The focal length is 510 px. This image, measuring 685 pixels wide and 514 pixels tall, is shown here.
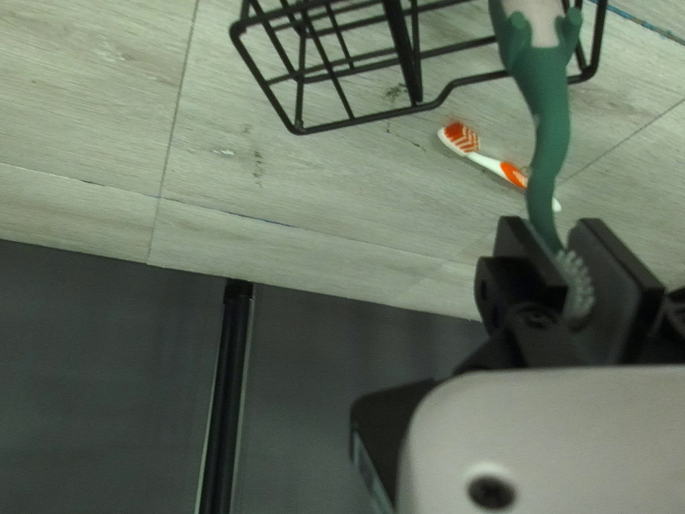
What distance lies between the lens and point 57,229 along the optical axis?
1.702 feet

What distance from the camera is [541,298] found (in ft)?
0.394

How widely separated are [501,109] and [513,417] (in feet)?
1.015

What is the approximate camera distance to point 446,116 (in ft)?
1.164

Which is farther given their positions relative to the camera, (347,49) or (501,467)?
(347,49)

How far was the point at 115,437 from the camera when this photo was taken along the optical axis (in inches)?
23.61

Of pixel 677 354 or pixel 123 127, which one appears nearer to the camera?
pixel 677 354

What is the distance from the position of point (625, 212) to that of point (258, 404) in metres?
0.489

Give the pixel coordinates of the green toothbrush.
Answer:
(548,129)

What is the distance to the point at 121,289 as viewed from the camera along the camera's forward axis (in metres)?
0.663

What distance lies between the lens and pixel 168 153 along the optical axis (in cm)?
40.1

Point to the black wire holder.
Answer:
(405, 57)

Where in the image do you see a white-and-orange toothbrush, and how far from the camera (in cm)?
[486, 162], 38.8 cm

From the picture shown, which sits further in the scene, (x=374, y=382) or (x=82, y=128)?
(x=374, y=382)

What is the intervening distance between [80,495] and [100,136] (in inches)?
16.12

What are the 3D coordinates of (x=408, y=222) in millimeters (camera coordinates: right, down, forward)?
(63, -33, 490)

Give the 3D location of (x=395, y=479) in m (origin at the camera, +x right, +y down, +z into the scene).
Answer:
(0.009, 0.037, 0.085)

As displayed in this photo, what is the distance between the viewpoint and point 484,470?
0.069 meters

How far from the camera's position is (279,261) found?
1.883 feet

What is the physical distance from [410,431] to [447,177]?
364mm
